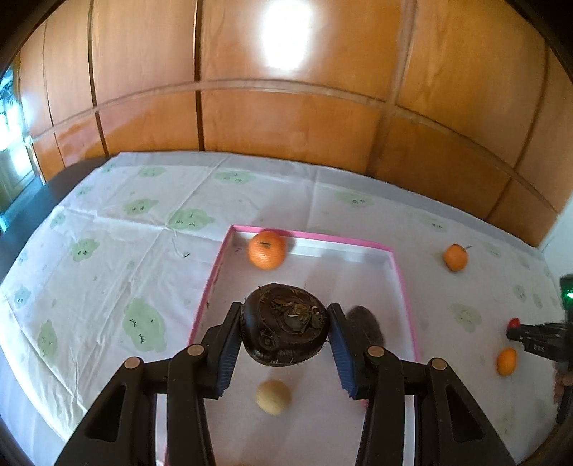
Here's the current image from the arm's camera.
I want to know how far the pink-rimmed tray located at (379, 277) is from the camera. Roughly 0.235 metres.
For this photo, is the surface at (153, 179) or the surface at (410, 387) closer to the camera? The surface at (410, 387).
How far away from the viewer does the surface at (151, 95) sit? Roughly 0.347 metres.
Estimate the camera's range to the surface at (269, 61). Roughly 0.291 metres.
